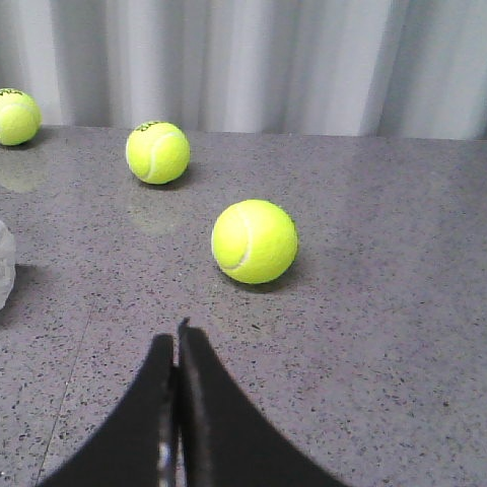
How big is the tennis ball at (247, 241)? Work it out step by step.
True span ≈ 6.6 cm
Opposite edges: (211, 241), (297, 241)
Apparent span = 297 - 211 = 86 px
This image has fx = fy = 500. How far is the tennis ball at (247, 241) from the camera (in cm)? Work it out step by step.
Distance = focal length · true span / apparent span = 500 · 6.6 / 86 = 38.4 cm
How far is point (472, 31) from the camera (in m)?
0.59
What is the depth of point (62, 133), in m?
0.66
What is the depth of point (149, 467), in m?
0.07
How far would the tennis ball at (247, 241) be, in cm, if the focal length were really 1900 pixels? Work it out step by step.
Distance = focal length · true span / apparent span = 1900 · 6.6 / 86 = 145.8 cm
